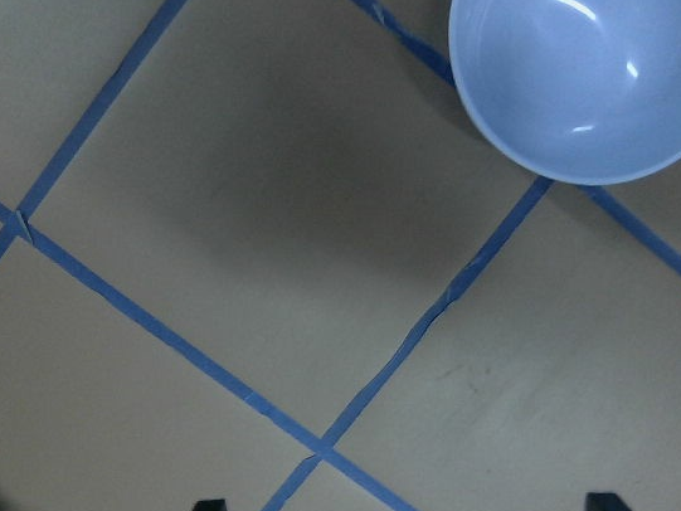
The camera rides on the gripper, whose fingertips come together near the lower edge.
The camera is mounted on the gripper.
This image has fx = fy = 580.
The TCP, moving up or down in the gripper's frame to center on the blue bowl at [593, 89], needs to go 15.6 centimeters up.
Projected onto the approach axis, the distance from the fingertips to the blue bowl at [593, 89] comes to 18.8 centimeters.
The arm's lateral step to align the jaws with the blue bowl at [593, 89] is 11.9 centimeters to the right.
